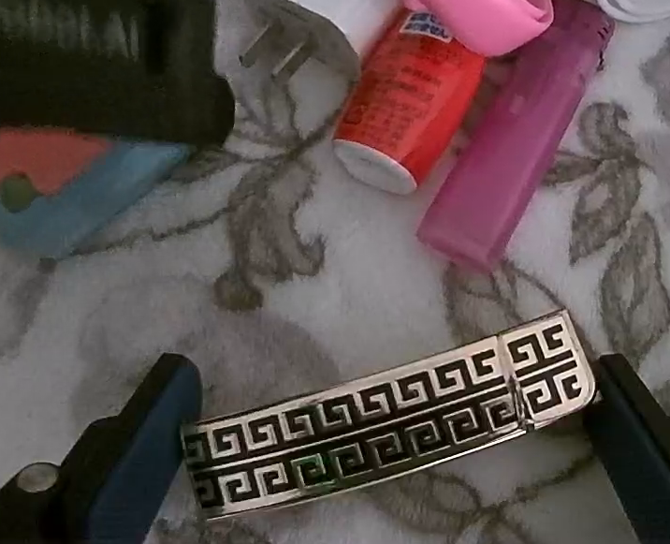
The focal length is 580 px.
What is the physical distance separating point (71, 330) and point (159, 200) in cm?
4.3

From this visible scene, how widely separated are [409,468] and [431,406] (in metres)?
0.013

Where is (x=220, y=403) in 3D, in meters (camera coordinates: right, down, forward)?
(-0.027, 0.031, 0.132)

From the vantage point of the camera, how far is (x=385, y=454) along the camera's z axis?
0.105 metres

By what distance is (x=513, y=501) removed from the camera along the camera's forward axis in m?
0.112

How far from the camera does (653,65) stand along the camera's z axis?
0.133 meters

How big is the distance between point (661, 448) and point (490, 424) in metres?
0.033

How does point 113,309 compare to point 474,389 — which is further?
point 113,309

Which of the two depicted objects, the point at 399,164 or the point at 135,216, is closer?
the point at 399,164

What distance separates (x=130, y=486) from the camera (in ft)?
0.288

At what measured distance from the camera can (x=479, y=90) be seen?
0.139m

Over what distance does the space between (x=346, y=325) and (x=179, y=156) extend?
6.2 centimetres

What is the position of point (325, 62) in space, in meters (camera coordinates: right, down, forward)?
(-0.003, -0.057, 0.151)

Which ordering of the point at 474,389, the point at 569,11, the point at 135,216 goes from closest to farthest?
1. the point at 474,389
2. the point at 569,11
3. the point at 135,216

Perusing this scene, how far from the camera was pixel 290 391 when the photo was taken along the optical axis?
0.424 feet

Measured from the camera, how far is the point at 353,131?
0.126 meters

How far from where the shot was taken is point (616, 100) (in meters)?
0.132

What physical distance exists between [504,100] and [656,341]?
0.067 metres

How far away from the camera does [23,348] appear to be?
0.482 feet

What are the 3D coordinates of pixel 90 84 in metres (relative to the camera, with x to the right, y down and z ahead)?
(-0.030, -0.022, 0.063)

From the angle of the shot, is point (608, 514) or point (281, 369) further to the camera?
point (281, 369)

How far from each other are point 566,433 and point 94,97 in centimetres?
10.9

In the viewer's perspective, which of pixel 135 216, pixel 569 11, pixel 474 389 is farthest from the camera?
pixel 135 216
